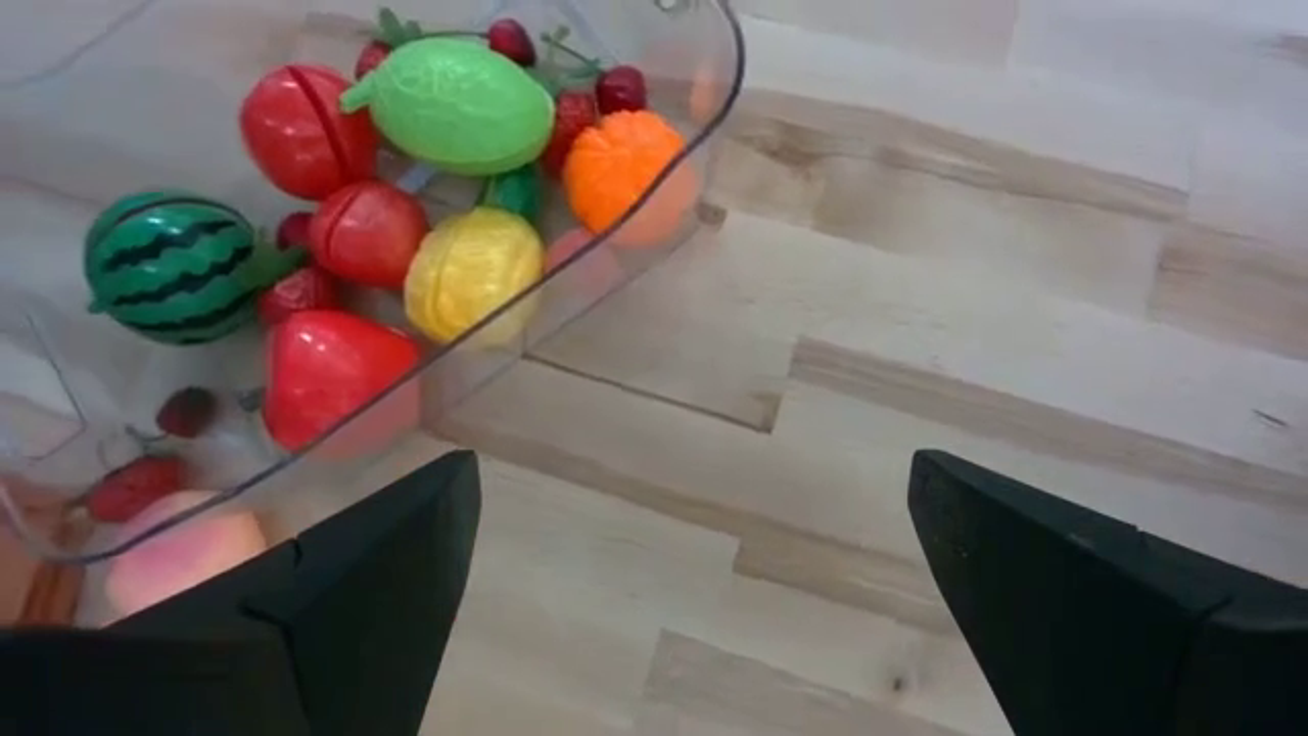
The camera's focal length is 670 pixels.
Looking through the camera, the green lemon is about 0.239 metres away.
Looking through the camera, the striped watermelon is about 0.248 metres away.
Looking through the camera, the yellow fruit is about 0.247 metres away.
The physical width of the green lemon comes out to 0.065 metres.
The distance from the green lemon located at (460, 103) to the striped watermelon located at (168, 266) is 0.127 metres.
